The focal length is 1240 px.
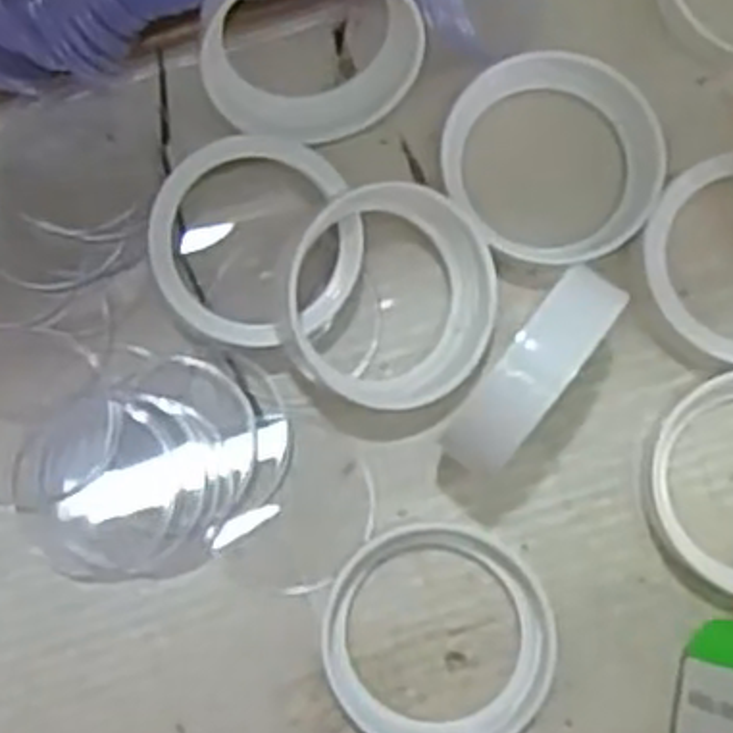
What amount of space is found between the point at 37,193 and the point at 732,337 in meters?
0.178

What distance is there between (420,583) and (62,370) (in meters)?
0.104

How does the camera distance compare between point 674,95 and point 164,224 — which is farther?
point 674,95

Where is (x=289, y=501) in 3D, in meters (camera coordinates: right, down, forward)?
(-0.020, 0.034, 0.316)

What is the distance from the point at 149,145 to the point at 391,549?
0.120m

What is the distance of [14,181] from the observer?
31.7 centimetres

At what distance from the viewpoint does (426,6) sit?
296mm

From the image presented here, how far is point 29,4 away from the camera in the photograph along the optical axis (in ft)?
0.915

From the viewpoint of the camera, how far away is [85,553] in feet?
1.015

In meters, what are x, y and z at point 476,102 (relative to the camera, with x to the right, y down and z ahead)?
(0.027, -0.066, 0.310)

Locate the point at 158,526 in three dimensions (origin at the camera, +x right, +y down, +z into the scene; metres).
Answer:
(-0.053, 0.040, 0.313)

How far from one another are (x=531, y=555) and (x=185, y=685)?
0.299ft

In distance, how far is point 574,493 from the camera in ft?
1.045

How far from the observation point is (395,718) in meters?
0.304

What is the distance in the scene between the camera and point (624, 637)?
31.6 centimetres

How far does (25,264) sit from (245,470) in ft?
0.254

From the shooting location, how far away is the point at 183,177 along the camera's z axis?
300 mm

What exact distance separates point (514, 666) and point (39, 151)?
0.177 m

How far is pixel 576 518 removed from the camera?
318 mm
